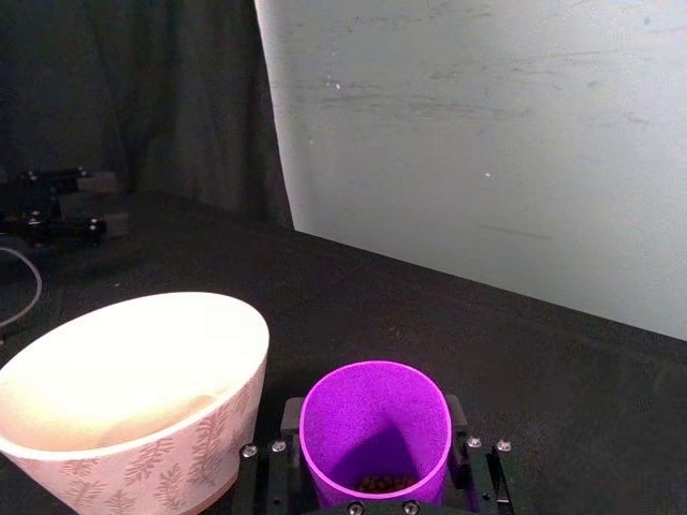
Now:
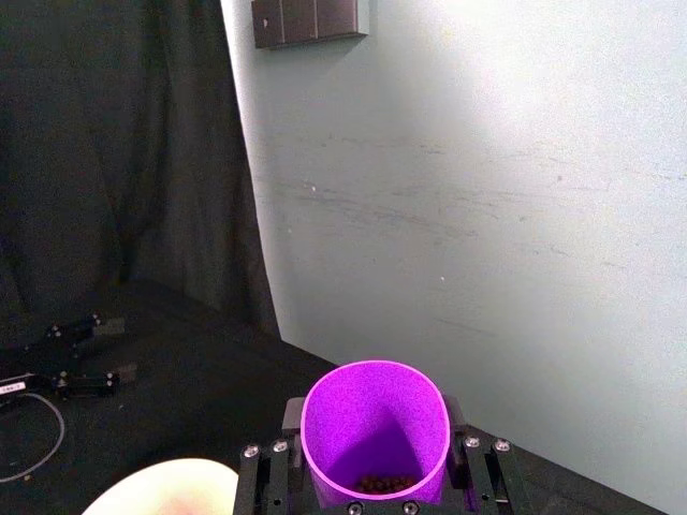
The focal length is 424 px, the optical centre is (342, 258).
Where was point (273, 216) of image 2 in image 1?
[292, 127]
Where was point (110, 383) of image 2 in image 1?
[93, 228]
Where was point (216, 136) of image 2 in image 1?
[228, 30]
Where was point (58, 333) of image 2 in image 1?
[34, 177]
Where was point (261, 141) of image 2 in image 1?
[278, 39]
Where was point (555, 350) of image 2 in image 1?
[626, 248]
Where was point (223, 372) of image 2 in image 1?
[235, 258]
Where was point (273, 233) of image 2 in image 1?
[293, 148]
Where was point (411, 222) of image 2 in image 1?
[452, 110]
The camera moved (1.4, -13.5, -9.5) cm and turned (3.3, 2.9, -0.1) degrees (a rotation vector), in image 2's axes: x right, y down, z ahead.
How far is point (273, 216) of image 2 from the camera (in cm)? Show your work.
In image 1: (292, 127)
Lens distortion: small
With the camera's turn undone = (292, 127) rotated by (-3.3, -2.9, 0.1) degrees = (271, 152)
Shift in y = 152 - 216 = -64 px
Pixels from centre = 152 - 258 = -106 px
Depth = (focal length * move down - pixels from centre * move ahead) / shift = (424 * (-13.5) - (-106) * (-9.5)) / (-64) = (-5724 - 1007) / (-64) = -6731 / (-64) = 105.2 cm
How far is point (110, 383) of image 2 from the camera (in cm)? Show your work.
In image 1: (93, 228)
Lens distortion: small
With the camera's turn undone = (93, 228) rotated by (-3.3, -2.9, 0.1) degrees = (64, 251)
Shift in y = 251 - 383 = -132 px
Pixels from centre = 251 - 258 = -7 px
Depth = (focal length * move down - pixels from centre * move ahead) / shift = (424 * (-13.5) - (-7) * (-9.5)) / (-132) = (-5724 - 66.5) / (-132) = -5790.5 / (-132) = 43.9 cm
